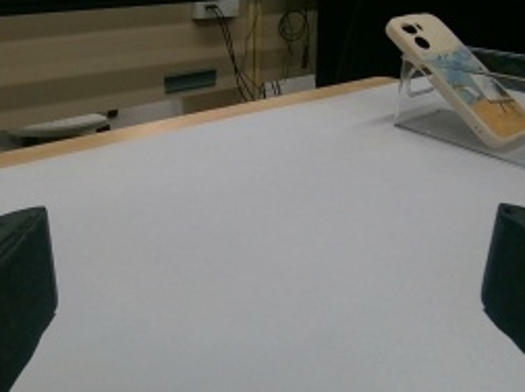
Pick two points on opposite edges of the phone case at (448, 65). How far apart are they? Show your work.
Physical size ≈ 16.8 cm
Endpoints: (402, 17), (517, 139)
Size in pixels = √((517 − 402)² + (139 − 17)²) = 168 px
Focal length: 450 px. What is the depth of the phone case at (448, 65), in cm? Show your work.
Depth = focal length × physical size / size in pixels = 450 × 16.8 / 168 = 45.0 cm
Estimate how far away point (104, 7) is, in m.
1.10
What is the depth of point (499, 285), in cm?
8.9
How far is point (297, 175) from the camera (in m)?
0.38
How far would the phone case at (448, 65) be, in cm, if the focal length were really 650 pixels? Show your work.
Depth = focal length × physical size / size in pixels = 650 × 16.8 / 168 = 65.0 cm
